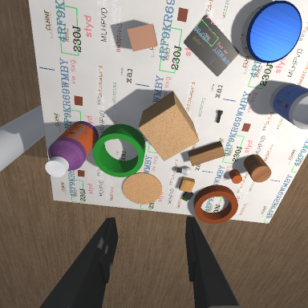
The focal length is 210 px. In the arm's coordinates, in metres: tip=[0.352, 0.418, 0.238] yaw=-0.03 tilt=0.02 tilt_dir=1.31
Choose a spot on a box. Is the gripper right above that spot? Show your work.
Box: at (168, 127)
Spot straight below the gripper: (160, 95)
Gap right in the image ≈ 0.013 m
Gap up in the image ≈ -0.028 m
Image right, in the arm's axes = (cos(yaw), sin(yaw)) = (cos(-0.03), sin(-0.03)) = (1.000, -0.030)
Image up, in the arm's axes = (-sin(yaw), cos(yaw)) = (0.030, 1.000)
Move = gap right × image right + gap up × image up = 0.013 × (1.000, -0.030) + (-0.028) × (0.030, 1.000) = (0.012, -0.028) m
Goal = tip + move = (0.352, 0.418) + (0.012, -0.028) = (0.364, 0.390) m
Length of the move = √(0.012² + (-0.028)²) = 0.030 m
Lined up (within 0.02 m)? 0.030 ≥ 0.02, so no
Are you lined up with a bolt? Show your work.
Bolt: at (219, 116)
Spot straight below the gripper: (160, 95)
Gap right in the image ≈ 0.115 m
Gap up in the image ≈ -0.038 m
Image right, in the arm's axes = (cos(yaw), sin(yaw)) = (cos(-0.03), sin(-0.03)) = (1.000, -0.030)
Image up, in the arm's axes = (-sin(yaw), cos(yaw)) = (0.030, 1.000)
Move = gap right × image right + gap up × image up = 0.115 × (1.000, -0.030) + (-0.038) × (0.030, 1.000) = (0.114, -0.041) m
Goal = tip + move = (0.352, 0.418) + (0.114, -0.041) = (0.466, 0.377) m
Length of the move = √(0.114² + (-0.041)²) = 0.121 m
Lined up (within 0.02 m)? 0.121 ≥ 0.02, so no
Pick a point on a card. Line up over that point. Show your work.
Card: at (211, 46)
Spot straight below the gripper: (160, 95)
Gap right in the image ≈ 0.087 m
Gap up in the image ≈ 0.085 m
Image right, in the arm's axes = (cos(yaw), sin(yaw)) = (cos(-0.03), sin(-0.03)) = (1.000, -0.030)
Image up, in the arm's axes = (-sin(yaw), cos(yaw)) = (0.030, 1.000)
Move = gap right × image right + gap up × image up = 0.087 × (1.000, -0.030) + 0.085 × (0.030, 1.000) = (0.090, 0.082) m
Goal = tip + move = (0.352, 0.418) + (0.090, 0.082) = (0.442, 0.500) m
Length of the move = √(0.090² + 0.082²) = 0.122 m
Already lined up (within 0.02 m)? 0.122 ≥ 0.02, so no
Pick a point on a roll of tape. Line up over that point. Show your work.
Roll of tape: at (113, 163)
Spot straight below the gripper: (160, 95)
Gap right in the image ≈ -0.103 m
Gap up in the image ≈ -0.138 m
Image right, in the arm's axes = (cos(yaw), sin(yaw)) = (cos(-0.03), sin(-0.03)) = (1.000, -0.030)
Image up, in the arm's axes = (-sin(yaw), cos(yaw)) = (0.030, 1.000)
Move = gap right × image right + gap up × image up = -0.103 × (1.000, -0.030) + (-0.138) × (0.030, 1.000) = (-0.107, -0.135) m
Goal = tip + move = (0.352, 0.418) + (-0.107, -0.135) = (0.245, 0.283) m
Length of the move = √((-0.107)² + (-0.135)²) = 0.172 m
Already lined up (within 0.02 m)? 0.172 ≥ 0.02, so no
